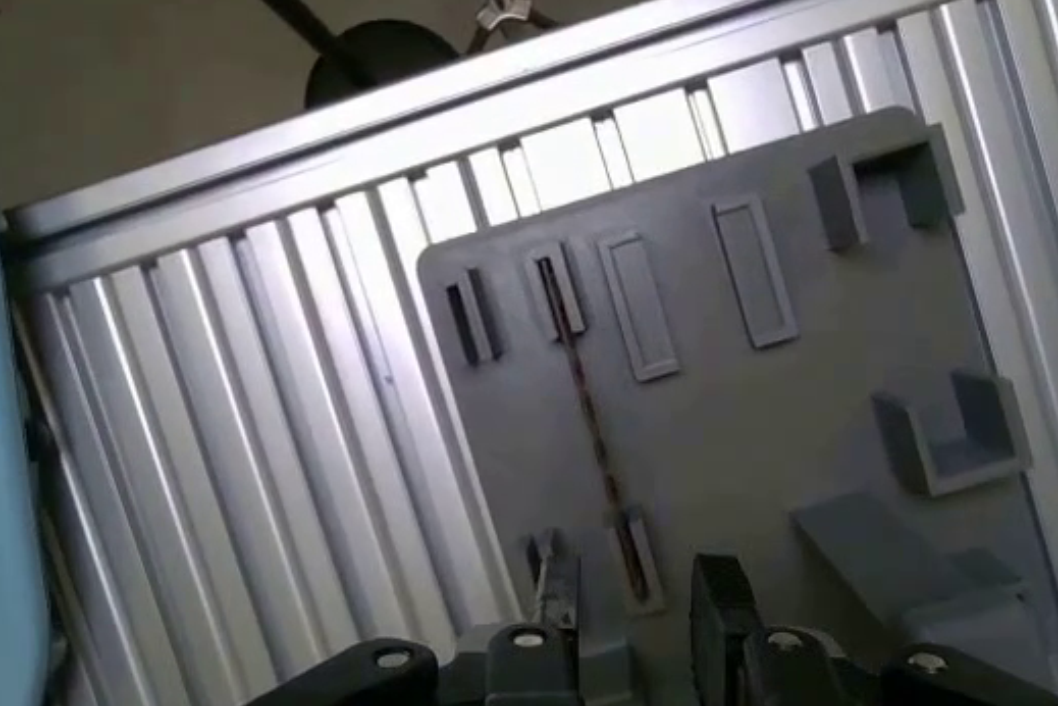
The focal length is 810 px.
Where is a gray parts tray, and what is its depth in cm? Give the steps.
Pixel: (765, 319)
Opposite edges: (492, 512), (990, 372)
Apparent span = √((990 − 492)² + (512 − 372)²) = 517 px
Actual span ≈ 20.1 cm
Distance = focal length × actual span ÷ apparent span = 810 × 20.1 ÷ 517 = 31.5 cm
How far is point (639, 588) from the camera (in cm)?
30.5
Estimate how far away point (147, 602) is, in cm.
34.2
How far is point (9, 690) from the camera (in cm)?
30.9
